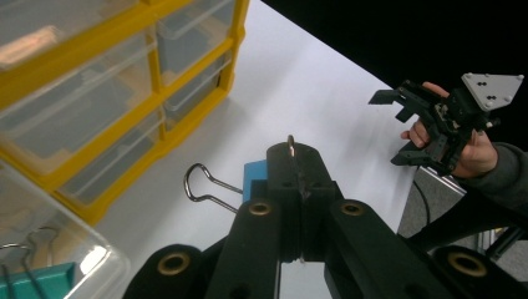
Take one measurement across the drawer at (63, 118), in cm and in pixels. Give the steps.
True size ~ 11.1 cm
Endpoints: (9, 151), (149, 67)
Apparent size = sqrt((149 - 9)**2 + (151 - 67)**2) = 163 px
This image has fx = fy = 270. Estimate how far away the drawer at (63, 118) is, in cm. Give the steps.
Depth = focal length * true size / apparent size = 270 * 11.1 / 163 = 18.4 cm
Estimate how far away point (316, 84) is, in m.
0.50
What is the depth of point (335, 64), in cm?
54.0
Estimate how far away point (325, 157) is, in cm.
42.9
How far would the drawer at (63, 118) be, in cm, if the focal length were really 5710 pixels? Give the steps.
Depth = focal length * true size / apparent size = 5710 * 11.1 / 163 = 388.8 cm
